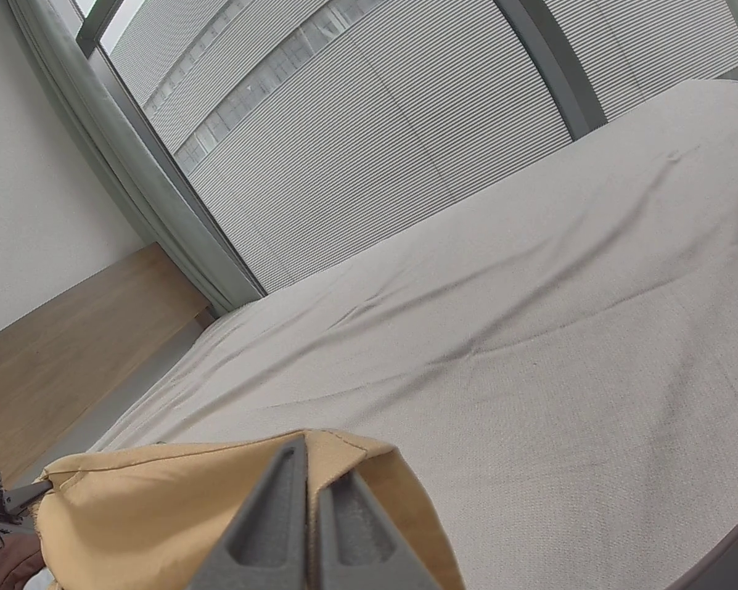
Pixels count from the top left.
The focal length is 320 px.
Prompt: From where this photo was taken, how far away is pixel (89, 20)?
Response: Close to 823 mm.

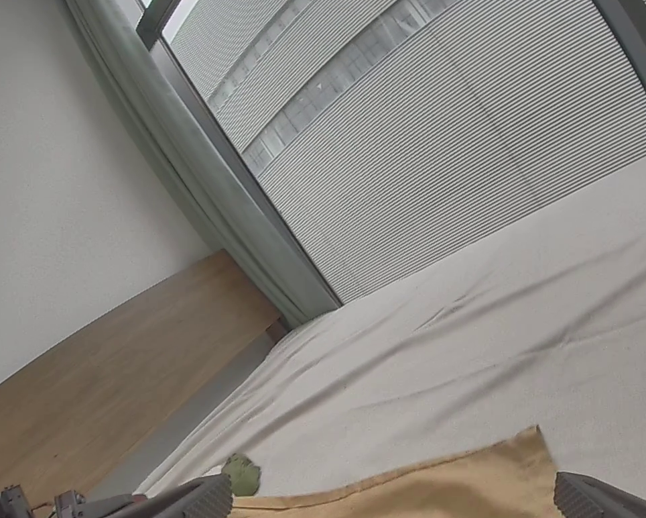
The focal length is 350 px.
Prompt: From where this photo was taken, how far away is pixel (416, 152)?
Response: Close to 1120 mm.

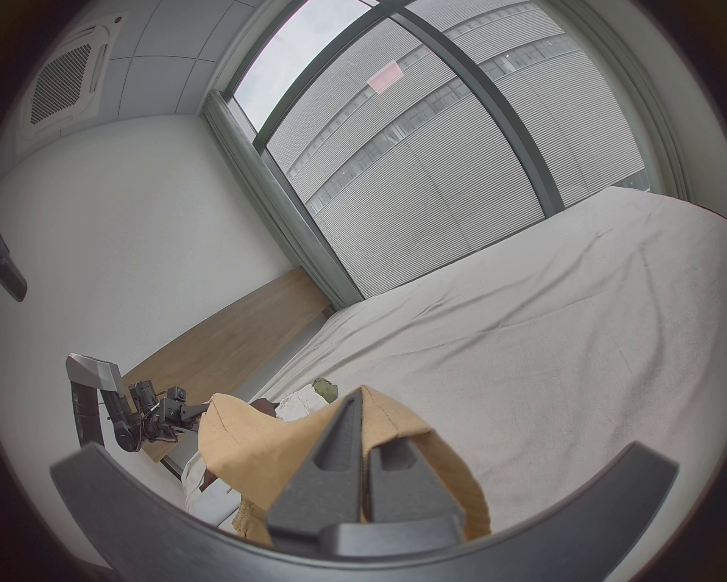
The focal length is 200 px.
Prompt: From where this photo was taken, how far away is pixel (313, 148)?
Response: Close to 1218 mm.

